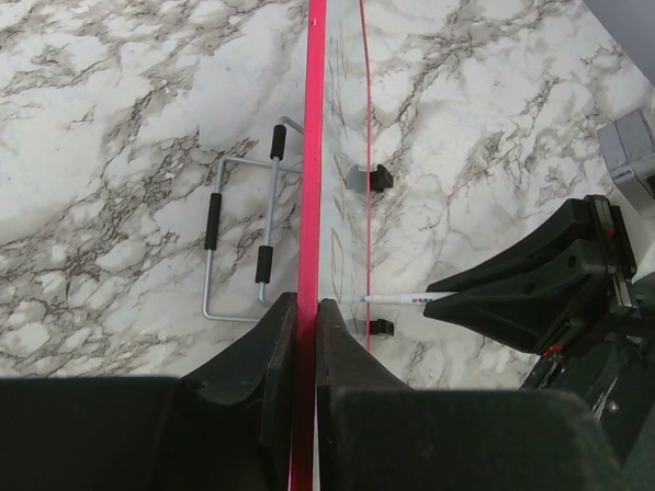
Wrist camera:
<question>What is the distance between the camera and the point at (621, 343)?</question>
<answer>20 in, roughly.</answer>
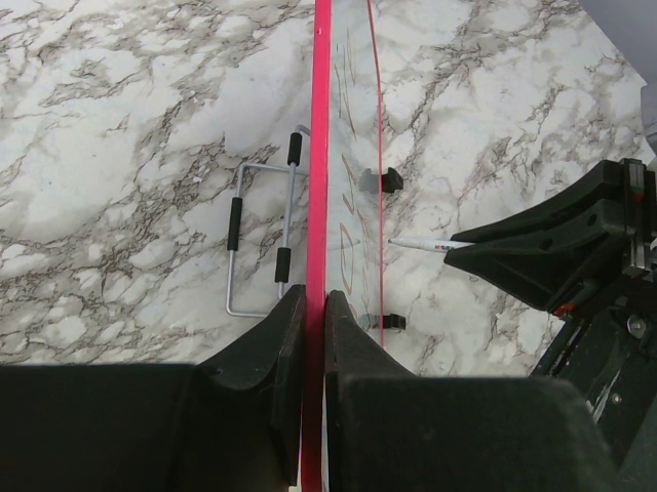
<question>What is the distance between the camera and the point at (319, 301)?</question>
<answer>5 in, roughly.</answer>
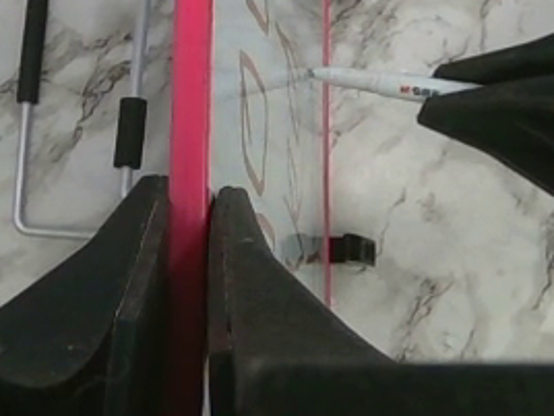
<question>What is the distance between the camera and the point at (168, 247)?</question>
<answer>4 in, roughly.</answer>
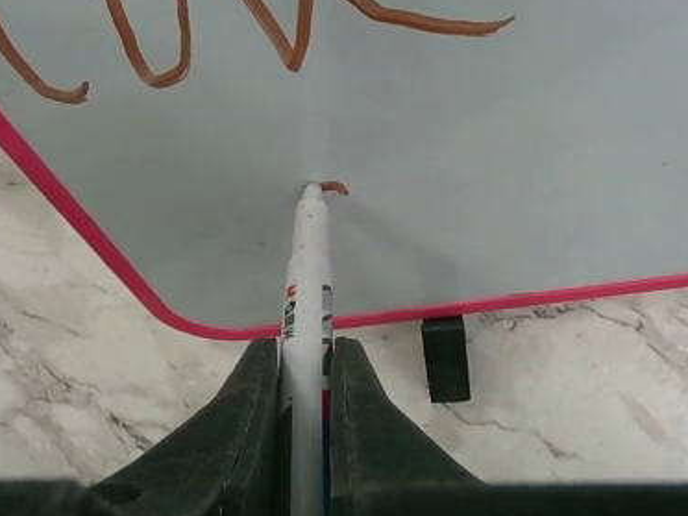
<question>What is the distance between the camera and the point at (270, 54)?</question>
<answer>6 in, roughly.</answer>
